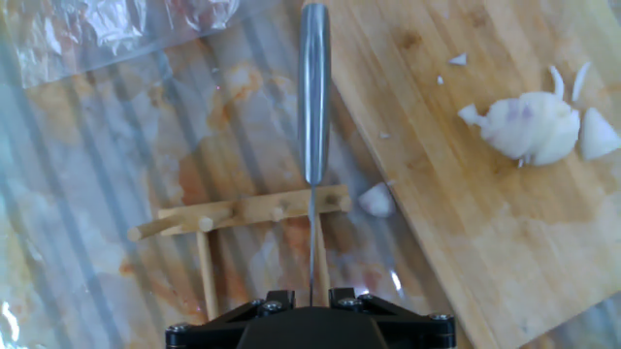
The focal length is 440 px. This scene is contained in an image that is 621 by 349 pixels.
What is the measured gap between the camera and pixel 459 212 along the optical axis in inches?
14.59

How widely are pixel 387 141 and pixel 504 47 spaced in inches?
4.95

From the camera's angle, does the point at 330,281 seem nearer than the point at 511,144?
No

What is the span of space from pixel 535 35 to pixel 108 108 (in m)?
0.367

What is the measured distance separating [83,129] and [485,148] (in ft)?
1.119

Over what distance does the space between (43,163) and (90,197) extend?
0.049 metres

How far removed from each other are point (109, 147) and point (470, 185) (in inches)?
12.16

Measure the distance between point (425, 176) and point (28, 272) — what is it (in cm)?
34.9

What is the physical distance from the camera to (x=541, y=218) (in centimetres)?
37.4

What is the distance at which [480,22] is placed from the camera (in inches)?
14.50

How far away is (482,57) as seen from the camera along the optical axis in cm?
36.9

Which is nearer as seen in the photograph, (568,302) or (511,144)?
(511,144)

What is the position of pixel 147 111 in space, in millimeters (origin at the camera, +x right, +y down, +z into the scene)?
(-144, -59, 377)

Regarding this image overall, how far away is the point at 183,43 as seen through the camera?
0.377 metres

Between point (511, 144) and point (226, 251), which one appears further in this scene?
point (226, 251)

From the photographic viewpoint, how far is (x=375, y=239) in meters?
0.386

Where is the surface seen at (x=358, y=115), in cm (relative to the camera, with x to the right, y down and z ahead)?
(3.7, -5.4, 36.6)

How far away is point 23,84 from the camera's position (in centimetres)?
37.1

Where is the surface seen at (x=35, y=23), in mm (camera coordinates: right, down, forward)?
(-235, -132, 368)

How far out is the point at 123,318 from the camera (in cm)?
38.0

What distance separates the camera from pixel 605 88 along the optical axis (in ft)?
1.225
